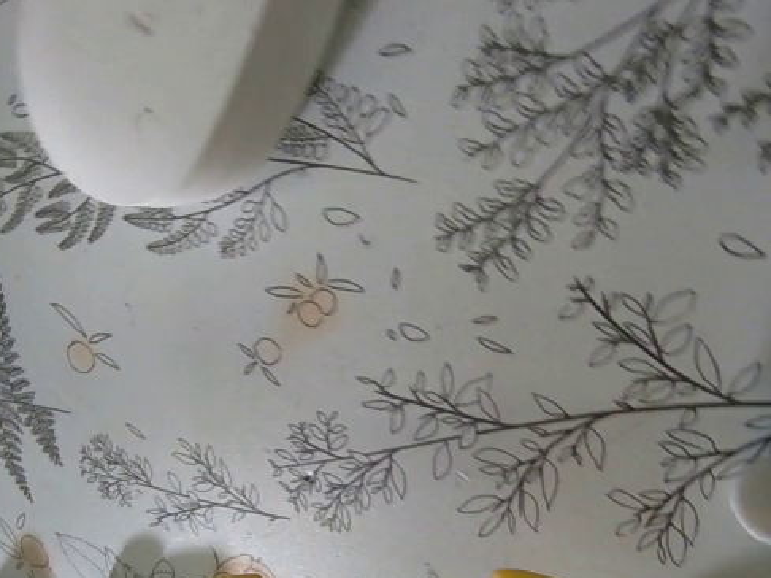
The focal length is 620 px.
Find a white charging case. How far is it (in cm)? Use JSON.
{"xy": [164, 89], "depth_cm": 8.5}
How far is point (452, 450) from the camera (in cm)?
11.1
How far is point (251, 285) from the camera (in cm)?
11.9
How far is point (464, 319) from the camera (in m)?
0.10
